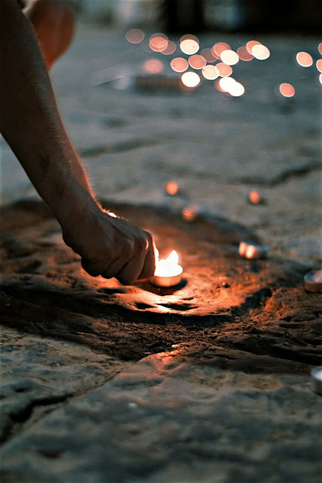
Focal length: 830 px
The actual length of the small unlit tealight at 252,250 is close to 0.038 metres.
A grasp on the lit tealight candle at 167,271 requires a jaw opening of about 0.033 metres.
From the lit tealight candle at 167,271 to the small unlit tealight at 252,250 it is 0.148 metres.
